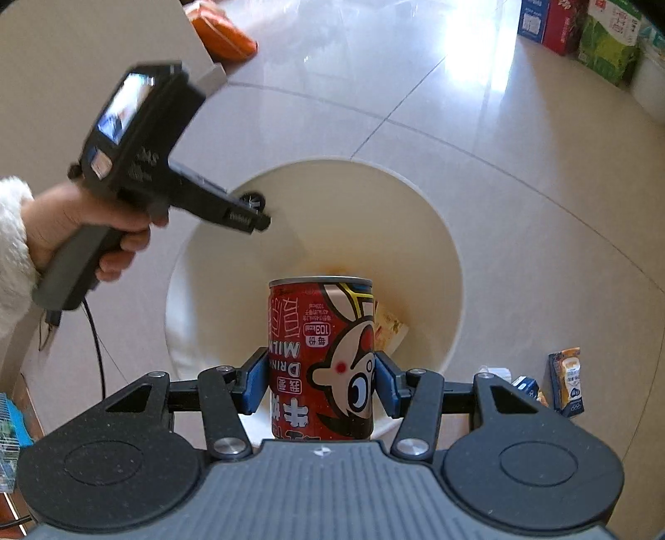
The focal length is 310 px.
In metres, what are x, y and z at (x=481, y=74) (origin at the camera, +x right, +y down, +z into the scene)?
(0.432, -0.572, 0.617)

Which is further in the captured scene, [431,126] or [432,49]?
[432,49]

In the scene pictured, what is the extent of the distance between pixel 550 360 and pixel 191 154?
883 millimetres

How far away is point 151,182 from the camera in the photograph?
0.140 metres

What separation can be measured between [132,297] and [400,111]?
726mm

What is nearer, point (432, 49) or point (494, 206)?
point (494, 206)

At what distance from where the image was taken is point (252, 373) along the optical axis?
0.106 m

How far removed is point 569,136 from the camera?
0.508 metres

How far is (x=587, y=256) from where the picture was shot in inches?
16.59

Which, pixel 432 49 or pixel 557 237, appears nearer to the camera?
pixel 557 237

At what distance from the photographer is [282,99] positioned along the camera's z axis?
0.696 meters

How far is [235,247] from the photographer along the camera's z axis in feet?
0.993

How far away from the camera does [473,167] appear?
20.70 inches

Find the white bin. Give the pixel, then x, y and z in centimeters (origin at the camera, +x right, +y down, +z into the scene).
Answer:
(440,258), at (9.0, -2.0, 22.5)

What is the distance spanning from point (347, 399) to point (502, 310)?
1.396 feet

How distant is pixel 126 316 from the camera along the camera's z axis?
571 millimetres

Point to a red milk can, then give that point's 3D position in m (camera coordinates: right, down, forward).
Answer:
(320, 357), at (-0.001, 0.026, 0.108)

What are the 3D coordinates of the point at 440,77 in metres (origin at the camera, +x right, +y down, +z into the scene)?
(0.307, -0.539, 0.632)

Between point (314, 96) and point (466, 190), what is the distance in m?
0.448
